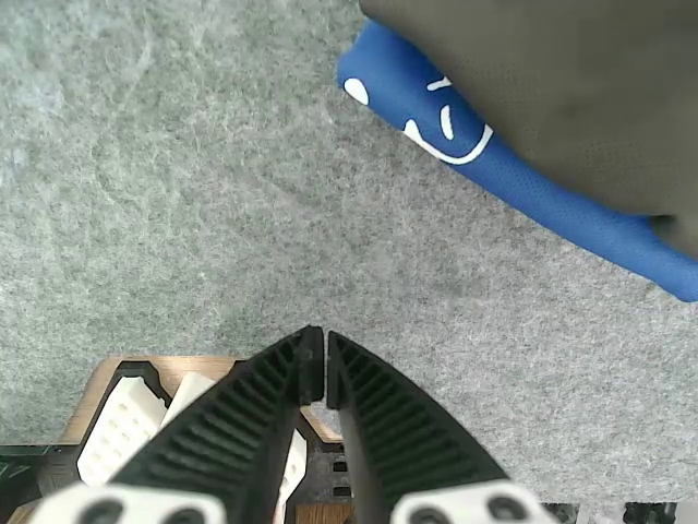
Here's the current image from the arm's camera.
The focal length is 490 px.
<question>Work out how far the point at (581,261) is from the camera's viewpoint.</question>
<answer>About 8.9 in from the camera.</answer>
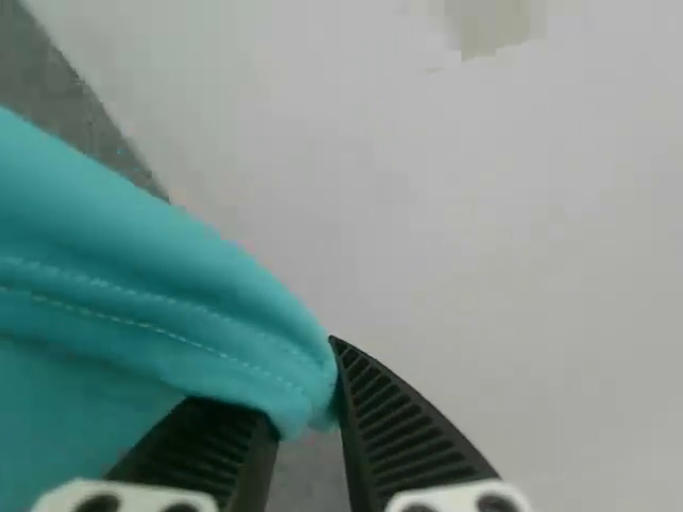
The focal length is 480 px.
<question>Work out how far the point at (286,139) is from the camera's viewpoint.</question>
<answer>About 18.5 in from the camera.</answer>
